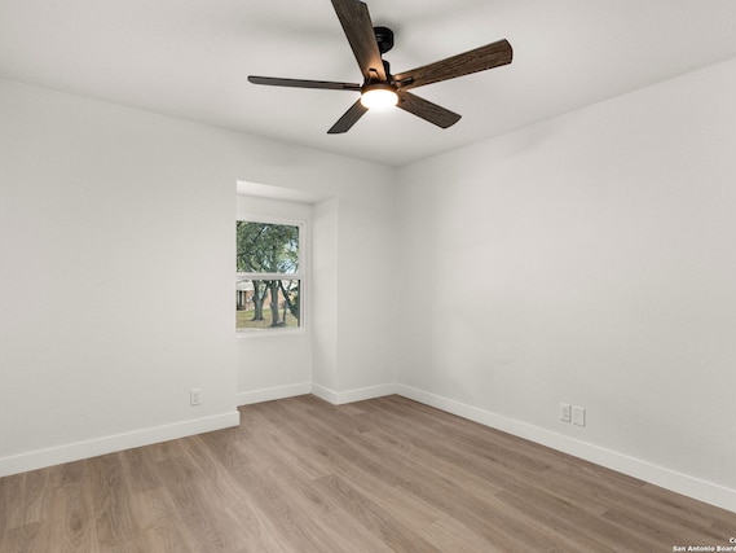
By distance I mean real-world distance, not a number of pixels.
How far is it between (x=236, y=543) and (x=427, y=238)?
311cm

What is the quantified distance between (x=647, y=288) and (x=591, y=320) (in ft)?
1.39

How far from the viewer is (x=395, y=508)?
2.34 m

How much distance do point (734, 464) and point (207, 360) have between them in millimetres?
3589

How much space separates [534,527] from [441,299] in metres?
2.27

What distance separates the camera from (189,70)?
259cm

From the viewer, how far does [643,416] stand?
2.70 metres

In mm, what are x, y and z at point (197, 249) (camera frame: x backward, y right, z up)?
(-3454, -1395, 223)

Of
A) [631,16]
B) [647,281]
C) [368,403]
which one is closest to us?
[631,16]

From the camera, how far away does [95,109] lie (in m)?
3.01

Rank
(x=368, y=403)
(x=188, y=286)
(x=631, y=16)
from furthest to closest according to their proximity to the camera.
(x=368, y=403) > (x=188, y=286) > (x=631, y=16)

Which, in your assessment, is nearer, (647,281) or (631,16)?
(631,16)

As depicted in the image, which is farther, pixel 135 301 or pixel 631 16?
pixel 135 301

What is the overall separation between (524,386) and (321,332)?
2139 mm

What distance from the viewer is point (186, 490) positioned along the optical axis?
2529 millimetres

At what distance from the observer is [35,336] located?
2812 mm

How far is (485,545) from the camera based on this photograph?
2.00 m

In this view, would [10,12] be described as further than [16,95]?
No

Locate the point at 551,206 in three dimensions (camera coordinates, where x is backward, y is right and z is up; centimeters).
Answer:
(-324, 142, 54)

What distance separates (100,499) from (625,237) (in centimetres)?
362

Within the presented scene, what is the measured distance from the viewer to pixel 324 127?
11.5 feet

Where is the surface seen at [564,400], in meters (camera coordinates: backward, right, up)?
(-3.13, 1.46, -0.92)

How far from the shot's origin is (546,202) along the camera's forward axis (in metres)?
3.28
